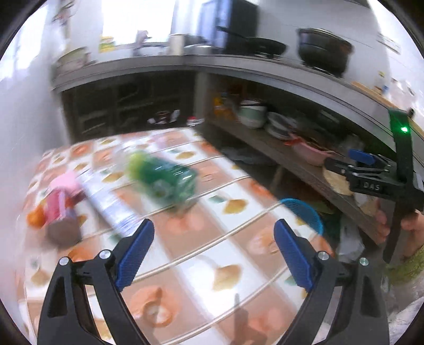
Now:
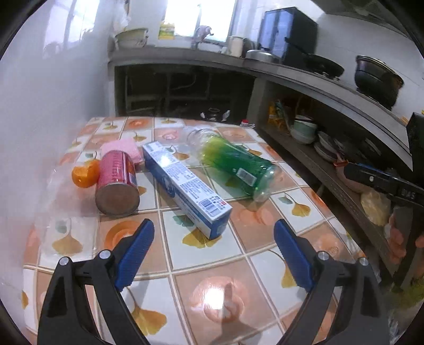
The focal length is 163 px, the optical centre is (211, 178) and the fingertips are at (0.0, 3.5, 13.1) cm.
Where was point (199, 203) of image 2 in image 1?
[119, 223]
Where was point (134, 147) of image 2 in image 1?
[73, 179]
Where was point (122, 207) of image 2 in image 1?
[69, 238]
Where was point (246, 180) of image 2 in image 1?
[164, 191]
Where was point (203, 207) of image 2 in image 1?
[121, 227]
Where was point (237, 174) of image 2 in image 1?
[154, 187]
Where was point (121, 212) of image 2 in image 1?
[71, 242]
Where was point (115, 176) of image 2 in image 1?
[57, 213]
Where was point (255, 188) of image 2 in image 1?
[175, 196]
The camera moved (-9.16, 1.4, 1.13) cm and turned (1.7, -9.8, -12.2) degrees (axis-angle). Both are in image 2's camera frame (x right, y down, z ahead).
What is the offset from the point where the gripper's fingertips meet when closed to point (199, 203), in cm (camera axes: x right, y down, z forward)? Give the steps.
In image 1: (119, 223)
Lens distortion: too large to triangulate
Depth ≈ 19.8 cm
Right of the camera = (x − centre x) × depth / focal length = (199 − 211) × 19.8 / 163 = -1.5 cm
Down from the camera = (y − centre y) × depth / focal length = (203 − 178) × 19.8 / 163 = 3.0 cm
From the fingertips = (right, down, depth) − fingertips = (-1.5, 3.0, 19.8) − (0.0, 3.5, 13.1) = (-1.5, -0.5, 6.7) cm
Is that point where the fingertips would close? no
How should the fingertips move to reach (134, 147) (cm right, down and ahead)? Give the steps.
In image 1: (73, 179)
Lens distortion: too large to triangulate
Depth ≈ 30.6 cm
Right of the camera ≈ -15.9 cm
Down from the camera ≈ -6.3 cm
From the fingertips = (right, down, depth) − fingertips = (-15.9, -6.3, 30.6) − (0.0, 3.5, 13.1) = (-15.9, -9.8, 17.5) cm
Is that point where the fingertips would close? no
